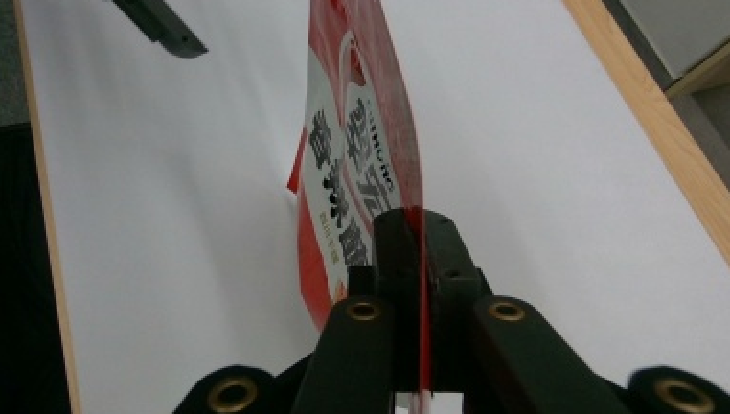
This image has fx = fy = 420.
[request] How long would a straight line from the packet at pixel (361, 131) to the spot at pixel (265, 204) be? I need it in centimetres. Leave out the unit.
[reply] 18.3
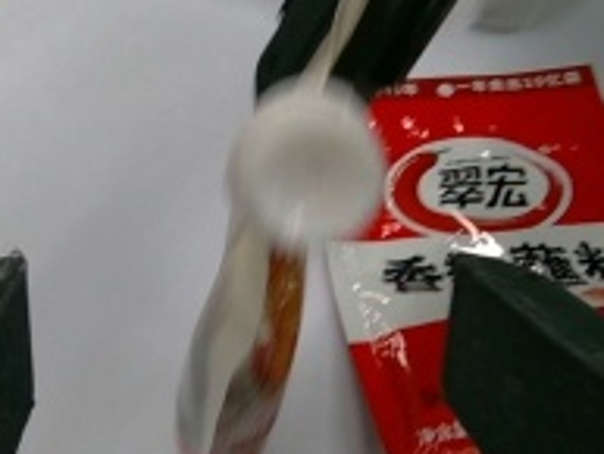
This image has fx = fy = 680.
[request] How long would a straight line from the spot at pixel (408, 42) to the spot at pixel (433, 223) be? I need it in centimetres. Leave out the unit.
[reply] 19.4
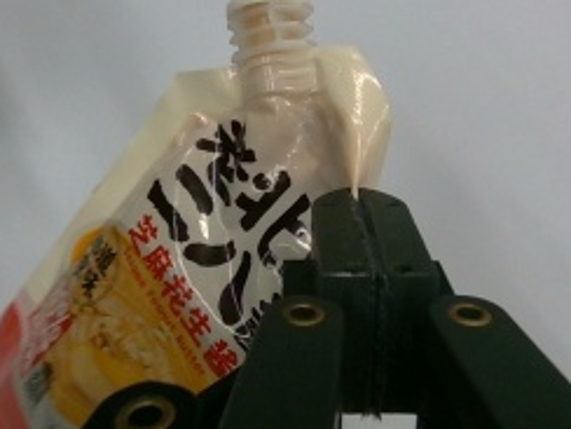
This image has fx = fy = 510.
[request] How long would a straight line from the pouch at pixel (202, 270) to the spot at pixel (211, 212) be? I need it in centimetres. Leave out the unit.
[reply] 1.4
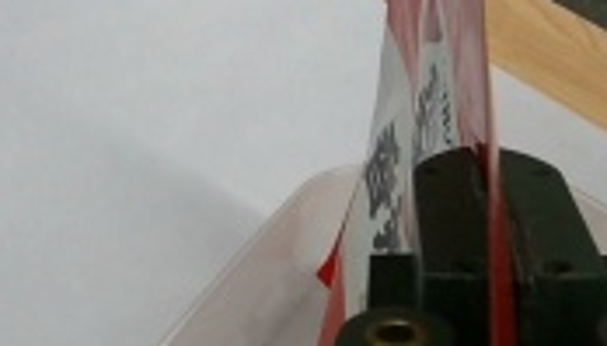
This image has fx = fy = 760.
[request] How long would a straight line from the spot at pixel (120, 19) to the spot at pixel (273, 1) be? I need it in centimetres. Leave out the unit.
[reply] 7.6
